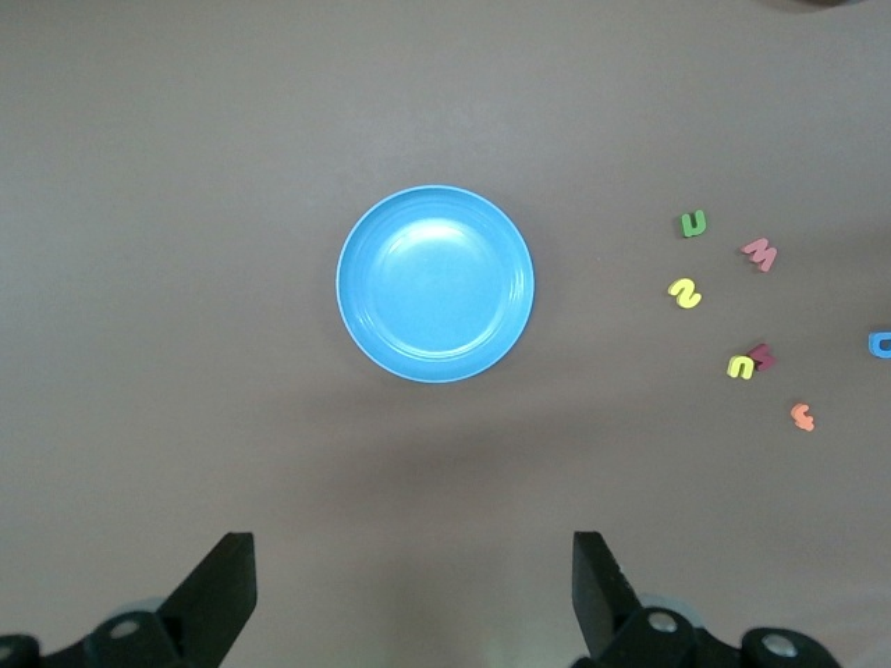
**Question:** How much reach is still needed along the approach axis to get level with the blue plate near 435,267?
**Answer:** About 40.0 centimetres

